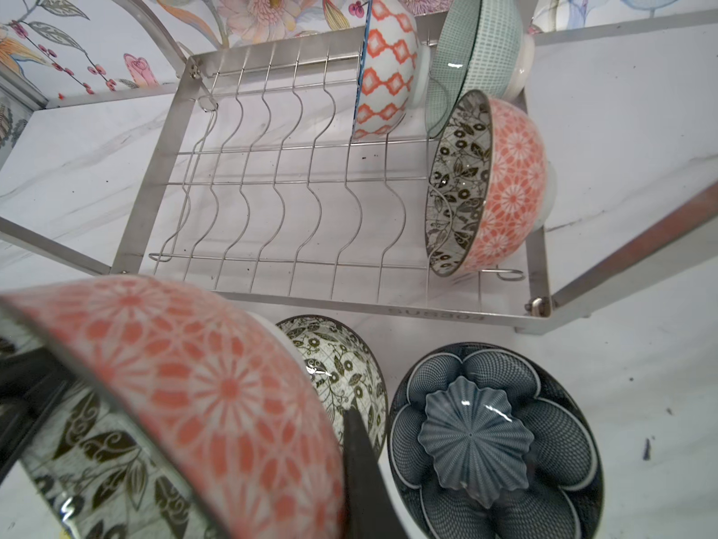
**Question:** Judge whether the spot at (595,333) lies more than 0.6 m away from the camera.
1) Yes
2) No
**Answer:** 2

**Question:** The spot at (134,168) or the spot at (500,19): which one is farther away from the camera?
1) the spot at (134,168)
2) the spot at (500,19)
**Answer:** 1

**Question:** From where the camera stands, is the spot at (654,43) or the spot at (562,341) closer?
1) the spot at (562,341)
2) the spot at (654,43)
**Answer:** 1

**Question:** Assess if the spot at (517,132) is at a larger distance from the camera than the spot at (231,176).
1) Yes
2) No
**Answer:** 2

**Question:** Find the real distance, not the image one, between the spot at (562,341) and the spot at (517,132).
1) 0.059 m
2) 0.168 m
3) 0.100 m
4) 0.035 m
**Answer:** 2

